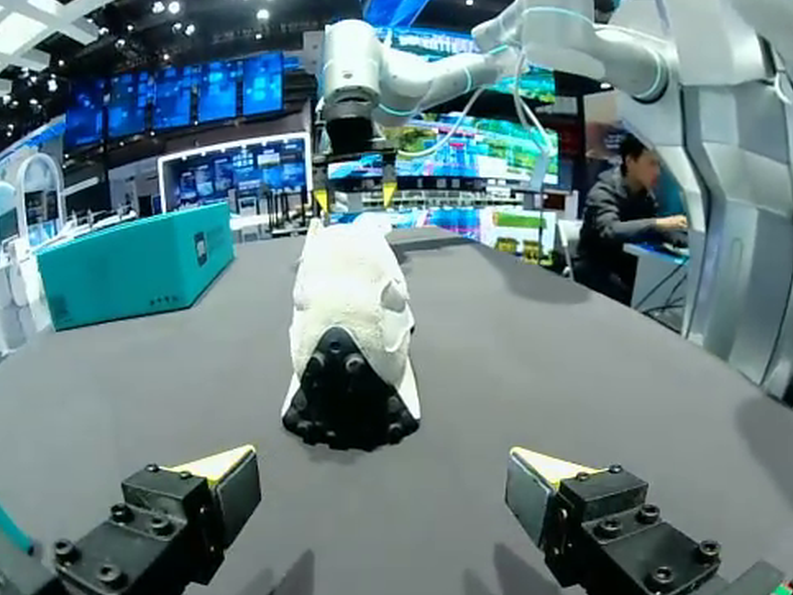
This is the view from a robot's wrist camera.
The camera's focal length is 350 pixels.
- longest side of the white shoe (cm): 13.2
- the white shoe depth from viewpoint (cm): 18.2
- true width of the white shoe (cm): 6.9
